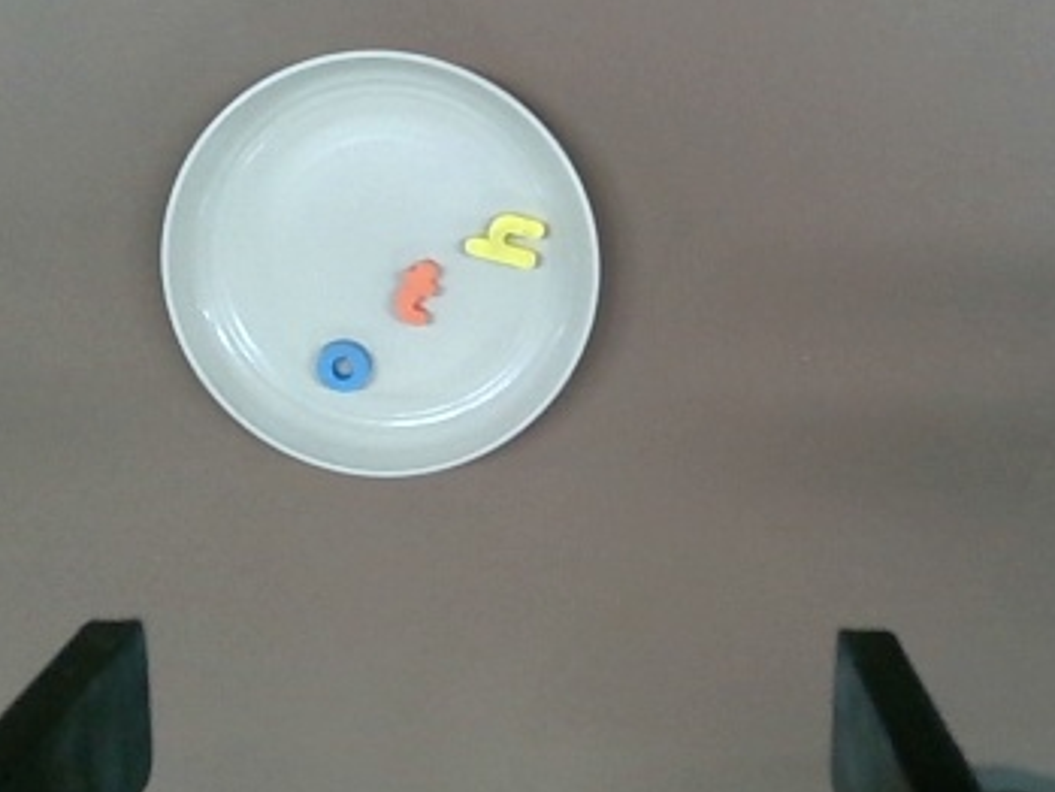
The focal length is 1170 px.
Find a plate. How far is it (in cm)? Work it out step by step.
Position in the image: (379, 237)
Edges: (161, 262), (597, 262)
Apparent span = 597 - 161 = 436 px
True span ≈ 19.9 cm
Distance from the camera = focal length × true span / apparent span = 1170 × 19.9 / 436 = 53.4 cm
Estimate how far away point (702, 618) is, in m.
0.593
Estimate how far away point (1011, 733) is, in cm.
60.6
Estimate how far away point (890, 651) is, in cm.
13.7
